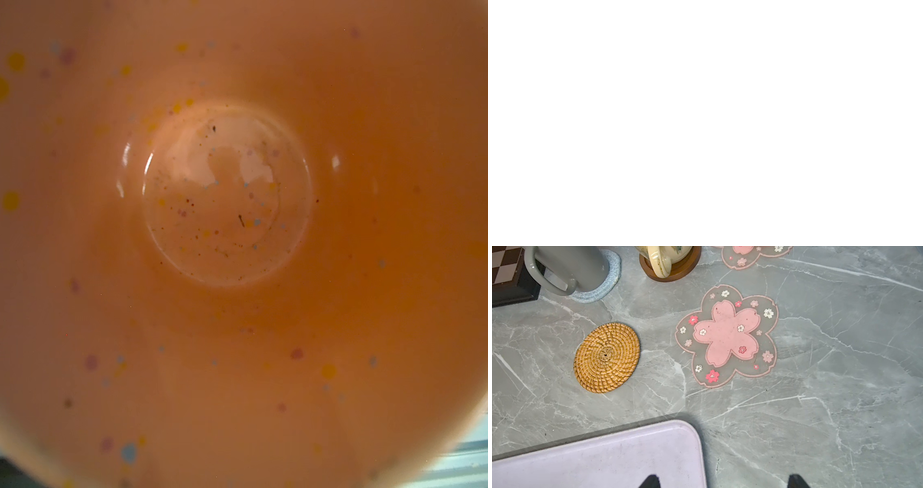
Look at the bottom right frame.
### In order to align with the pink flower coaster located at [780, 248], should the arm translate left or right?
Right.

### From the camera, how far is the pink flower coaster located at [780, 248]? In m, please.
0.36 meters.

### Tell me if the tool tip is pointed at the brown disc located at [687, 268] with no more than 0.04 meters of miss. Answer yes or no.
No.

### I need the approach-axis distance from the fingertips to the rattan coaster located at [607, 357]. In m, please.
0.24 meters.

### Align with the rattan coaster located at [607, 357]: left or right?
Left.

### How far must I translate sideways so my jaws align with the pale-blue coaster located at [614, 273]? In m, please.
0.20 meters to the left.

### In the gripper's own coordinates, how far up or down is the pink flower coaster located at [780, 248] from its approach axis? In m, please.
0.08 meters up.

